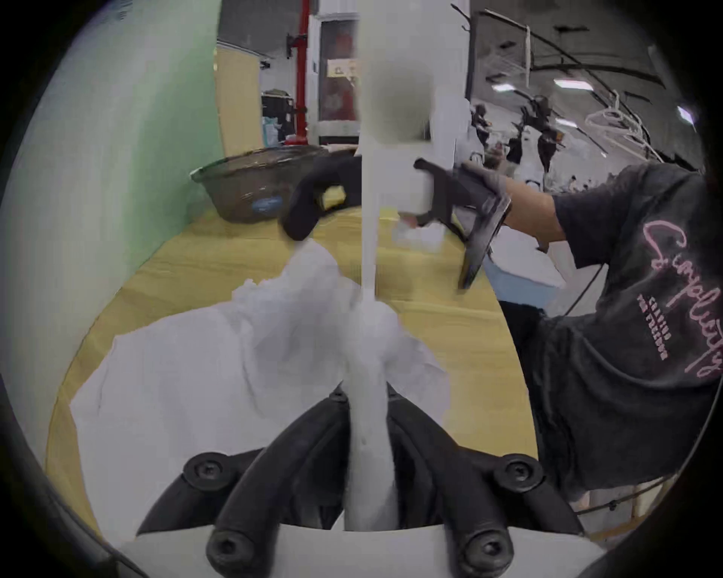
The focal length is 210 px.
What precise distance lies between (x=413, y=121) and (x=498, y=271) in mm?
1391

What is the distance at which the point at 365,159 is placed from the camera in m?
0.14

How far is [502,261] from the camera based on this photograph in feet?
4.17

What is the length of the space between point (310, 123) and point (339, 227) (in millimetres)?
1053

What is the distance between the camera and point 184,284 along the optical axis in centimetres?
30.6

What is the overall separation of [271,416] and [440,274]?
12.70 inches

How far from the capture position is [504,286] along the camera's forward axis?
1.27m

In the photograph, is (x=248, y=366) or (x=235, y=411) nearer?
(x=235, y=411)

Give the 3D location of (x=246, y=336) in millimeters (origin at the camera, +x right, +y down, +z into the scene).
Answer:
(-142, 57, 235)

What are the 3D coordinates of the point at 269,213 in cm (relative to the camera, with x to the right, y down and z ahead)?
(-22.4, -18.7, 47.2)

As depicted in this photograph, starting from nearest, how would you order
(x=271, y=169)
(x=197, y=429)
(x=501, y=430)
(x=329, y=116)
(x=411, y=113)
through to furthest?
(x=411, y=113), (x=197, y=429), (x=501, y=430), (x=271, y=169), (x=329, y=116)

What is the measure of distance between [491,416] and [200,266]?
519mm

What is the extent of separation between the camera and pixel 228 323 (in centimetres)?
24.7

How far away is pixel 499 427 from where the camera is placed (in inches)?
6.68

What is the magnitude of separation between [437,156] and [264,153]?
2.303 ft

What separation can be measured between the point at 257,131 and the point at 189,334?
1.06 meters

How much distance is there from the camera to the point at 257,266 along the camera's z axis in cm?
34.8

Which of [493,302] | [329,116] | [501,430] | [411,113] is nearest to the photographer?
[411,113]

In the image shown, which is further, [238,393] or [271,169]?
[271,169]

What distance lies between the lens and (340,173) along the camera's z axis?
0.458ft

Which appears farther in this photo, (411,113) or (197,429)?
(197,429)

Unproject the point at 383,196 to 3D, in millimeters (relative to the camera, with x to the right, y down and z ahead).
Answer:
(15, -65, 140)

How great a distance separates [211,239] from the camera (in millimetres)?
416
